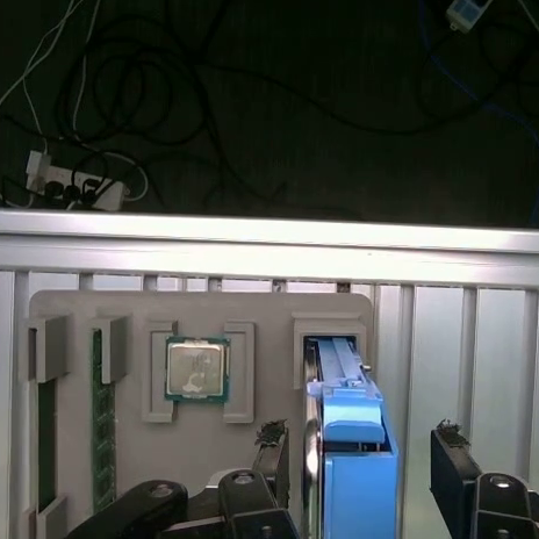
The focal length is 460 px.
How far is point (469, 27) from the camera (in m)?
1.07
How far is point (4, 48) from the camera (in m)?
1.08
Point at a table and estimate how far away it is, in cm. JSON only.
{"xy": [529, 366], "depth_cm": 28.7}
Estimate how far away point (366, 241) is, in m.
0.28
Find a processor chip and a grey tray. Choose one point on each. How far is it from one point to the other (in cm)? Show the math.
Processor chip: at (198, 368), depth ≈ 26.2 cm
Grey tray: at (263, 313), depth ≈ 27.4 cm
Gap in the image plane ≈ 4.7 cm
Depth gap = 27.4 - 26.2 = 1.2 cm
Distance = √(gap in the image plane² + depth gap²) = √(4.7² + 1.2²) = 4.9 cm
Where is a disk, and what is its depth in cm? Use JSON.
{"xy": [354, 475], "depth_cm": 12.6}
